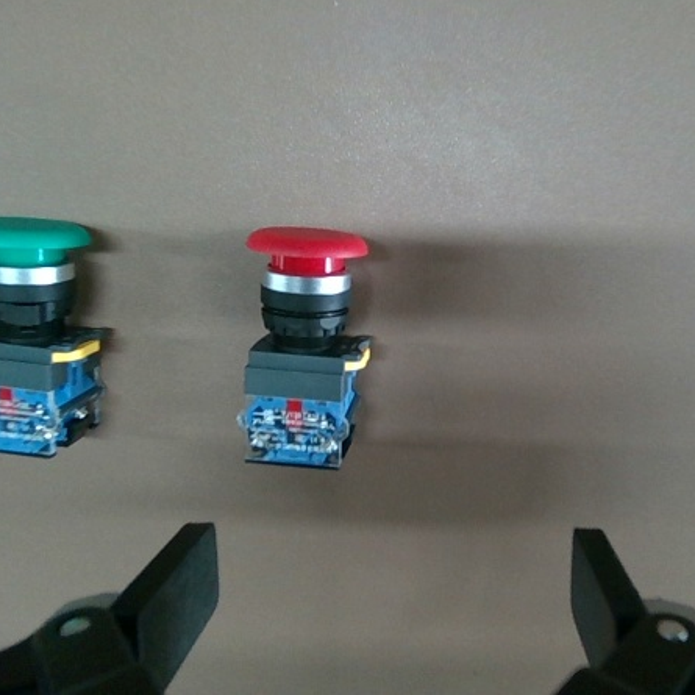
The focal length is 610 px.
To bring the tool in line with the green-capped button at 10,241, nudge it left.
Seen from the wrist camera, the green-capped button at 10,241 sits off the gripper axis vertically, at 0.082 metres up.
Seen from the camera, the green-capped button at 10,241 lies at a depth of 0.185 metres.
